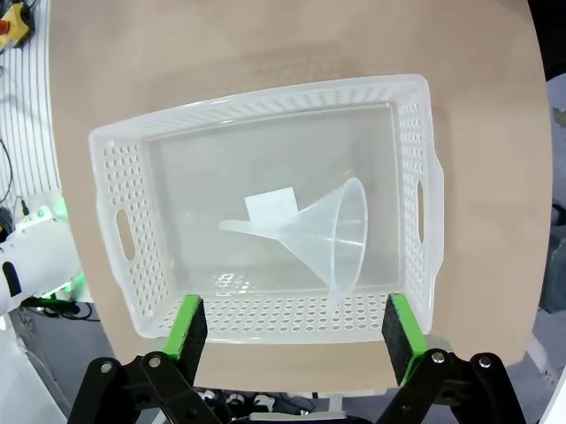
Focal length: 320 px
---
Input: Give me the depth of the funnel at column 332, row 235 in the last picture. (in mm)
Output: about 318 mm
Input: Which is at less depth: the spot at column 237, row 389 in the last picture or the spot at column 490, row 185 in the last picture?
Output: the spot at column 490, row 185 in the last picture
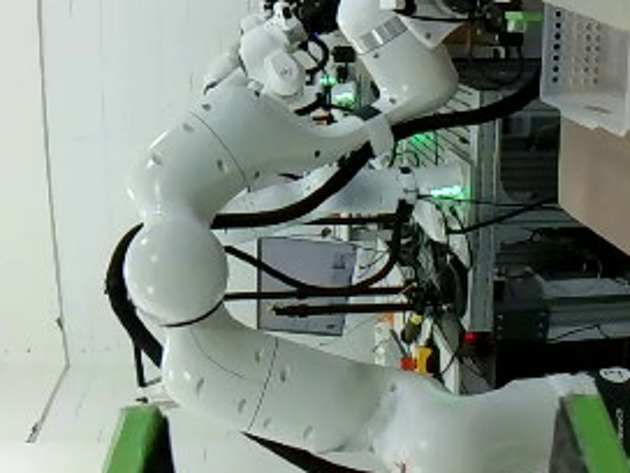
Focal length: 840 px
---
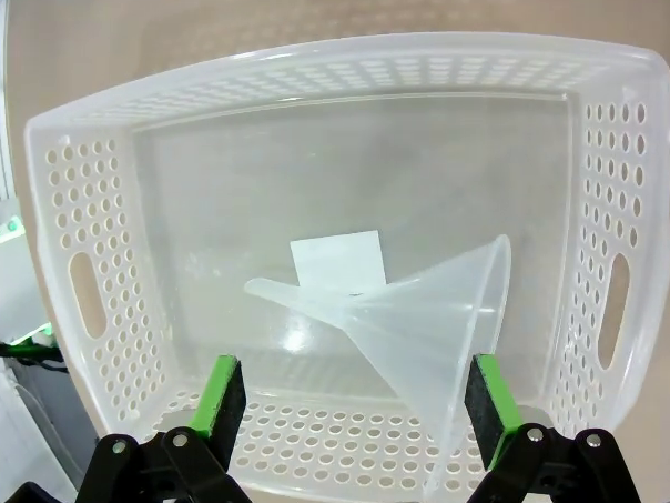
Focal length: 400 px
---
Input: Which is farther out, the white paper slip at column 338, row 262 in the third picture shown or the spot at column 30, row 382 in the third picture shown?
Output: the spot at column 30, row 382 in the third picture shown
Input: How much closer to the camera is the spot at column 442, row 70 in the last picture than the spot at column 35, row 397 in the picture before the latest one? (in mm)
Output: 4301 mm
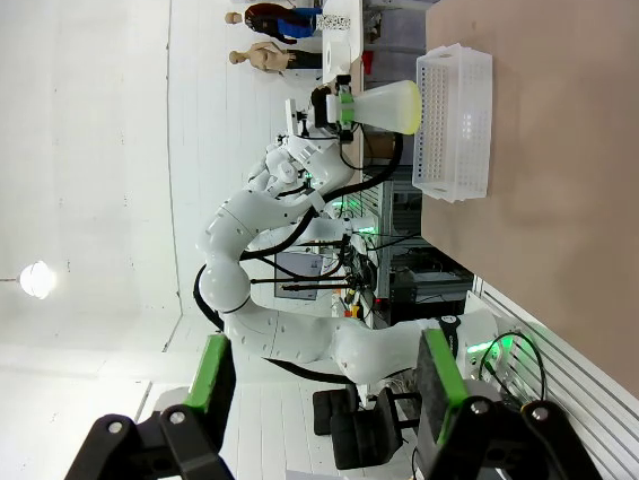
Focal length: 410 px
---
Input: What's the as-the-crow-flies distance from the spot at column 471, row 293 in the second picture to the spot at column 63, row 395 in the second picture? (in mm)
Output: about 3184 mm
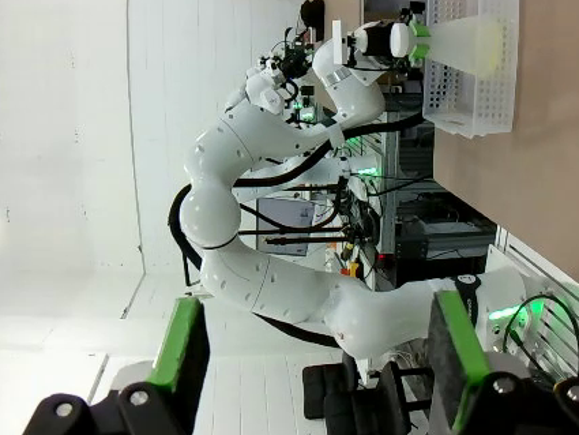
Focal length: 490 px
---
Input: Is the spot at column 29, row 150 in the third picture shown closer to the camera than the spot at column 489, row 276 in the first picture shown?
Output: yes
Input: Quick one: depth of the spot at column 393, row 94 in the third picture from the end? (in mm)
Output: about 191 mm
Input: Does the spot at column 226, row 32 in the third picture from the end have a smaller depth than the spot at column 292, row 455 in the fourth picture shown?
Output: yes
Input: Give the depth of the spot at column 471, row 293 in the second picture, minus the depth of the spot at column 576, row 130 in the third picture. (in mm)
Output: 1781 mm
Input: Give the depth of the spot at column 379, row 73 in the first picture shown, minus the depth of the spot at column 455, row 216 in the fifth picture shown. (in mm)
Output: -2024 mm
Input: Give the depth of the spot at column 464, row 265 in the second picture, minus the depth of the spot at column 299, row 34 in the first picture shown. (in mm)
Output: 1697 mm
